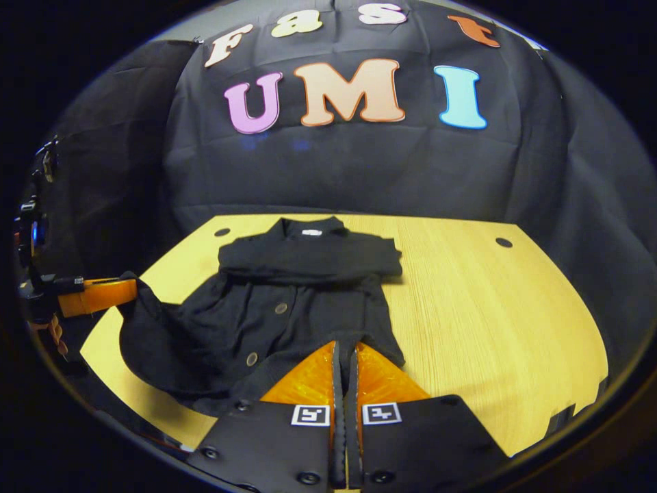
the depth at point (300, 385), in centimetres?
About 8.8 centimetres.
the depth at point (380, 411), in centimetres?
About 5.9 centimetres.
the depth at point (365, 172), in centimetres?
About 73.3 centimetres.
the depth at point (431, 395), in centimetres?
About 17.2 centimetres.
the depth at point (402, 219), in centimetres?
About 62.2 centimetres.
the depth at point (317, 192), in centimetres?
About 81.5 centimetres.
